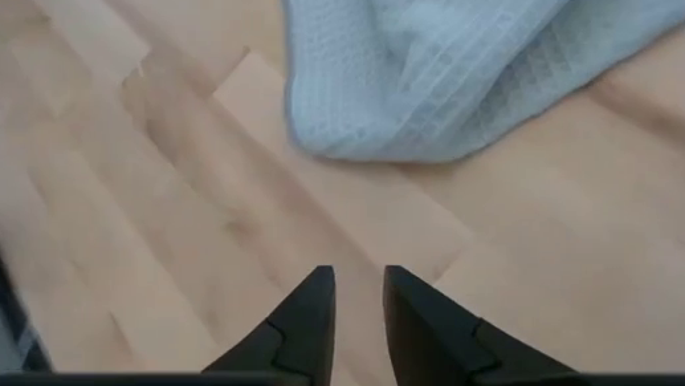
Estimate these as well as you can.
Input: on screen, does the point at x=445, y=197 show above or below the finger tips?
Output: Above.
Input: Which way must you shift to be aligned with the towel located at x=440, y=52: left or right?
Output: Right.
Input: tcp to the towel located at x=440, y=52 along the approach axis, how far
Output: 11.8cm.
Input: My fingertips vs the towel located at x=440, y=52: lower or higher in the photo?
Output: Lower.
